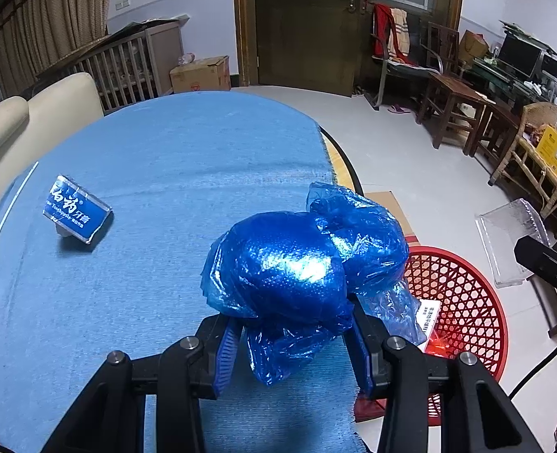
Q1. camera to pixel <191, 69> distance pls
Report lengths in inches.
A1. The camera is 69 in from pixel <191, 69>.

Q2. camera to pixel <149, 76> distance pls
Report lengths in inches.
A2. The camera is 63 in from pixel <149, 76>.

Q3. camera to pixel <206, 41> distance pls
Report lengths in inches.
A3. The camera is 76 in from pixel <206, 41>.

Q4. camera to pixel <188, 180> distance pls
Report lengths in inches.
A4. The camera is 13 in from pixel <188, 180>.

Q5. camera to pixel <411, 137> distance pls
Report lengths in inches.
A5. The camera is 64 in from pixel <411, 137>.

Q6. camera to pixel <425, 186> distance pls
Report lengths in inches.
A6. The camera is 50 in from pixel <425, 186>.

